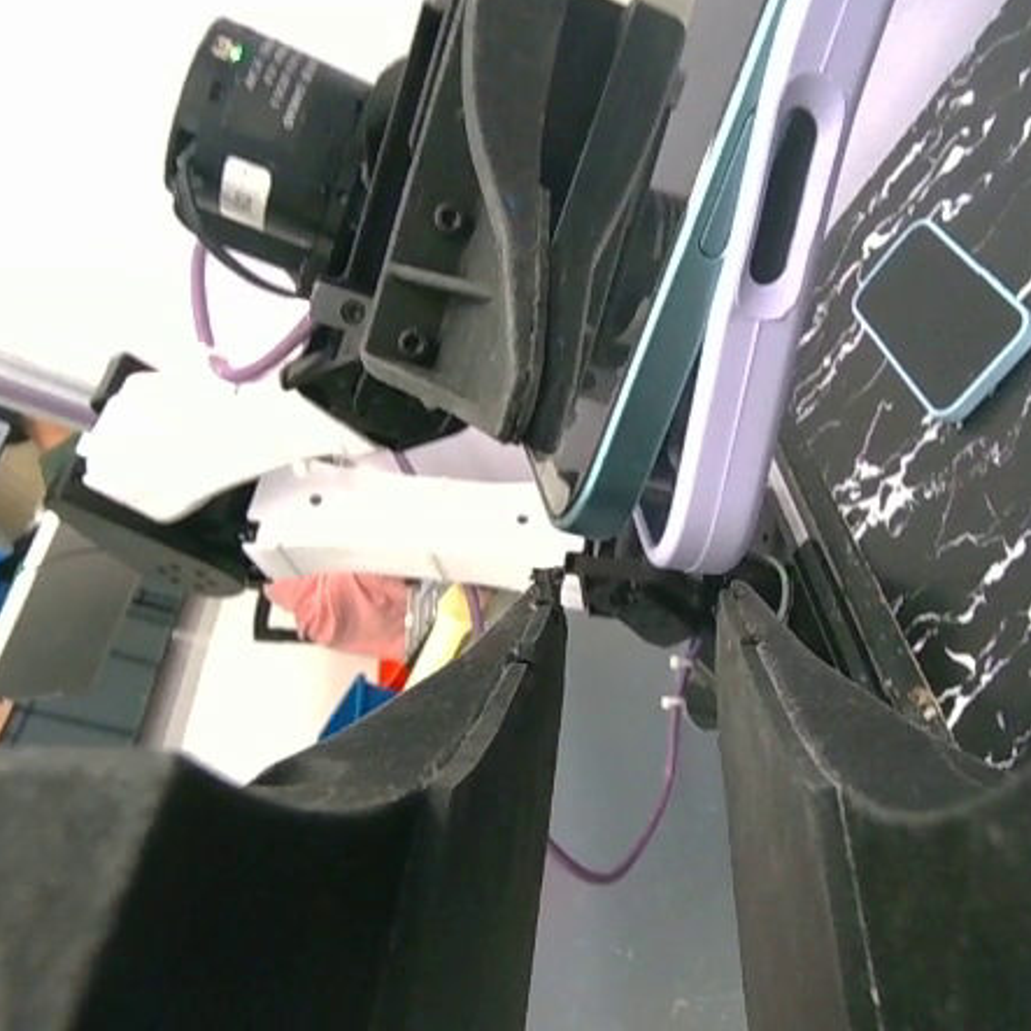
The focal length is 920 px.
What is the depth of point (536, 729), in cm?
10.9
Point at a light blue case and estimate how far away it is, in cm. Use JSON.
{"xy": [1011, 354], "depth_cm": 48.7}
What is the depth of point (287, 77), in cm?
26.6
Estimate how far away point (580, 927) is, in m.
0.65
